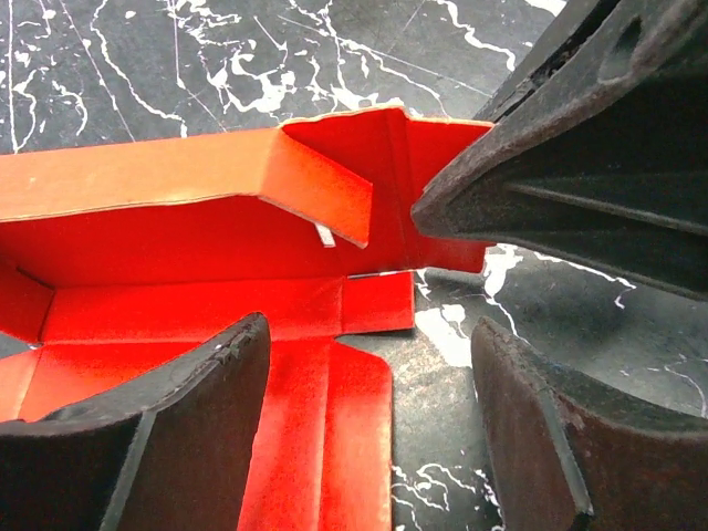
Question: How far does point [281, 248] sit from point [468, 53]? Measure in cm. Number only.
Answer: 12.6

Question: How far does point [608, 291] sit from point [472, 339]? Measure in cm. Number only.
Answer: 5.5

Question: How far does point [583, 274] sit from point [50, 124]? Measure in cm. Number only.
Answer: 25.0

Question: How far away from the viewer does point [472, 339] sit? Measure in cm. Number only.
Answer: 15.4

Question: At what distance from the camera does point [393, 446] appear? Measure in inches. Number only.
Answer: 6.3

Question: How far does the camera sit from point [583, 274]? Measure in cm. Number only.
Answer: 16.9

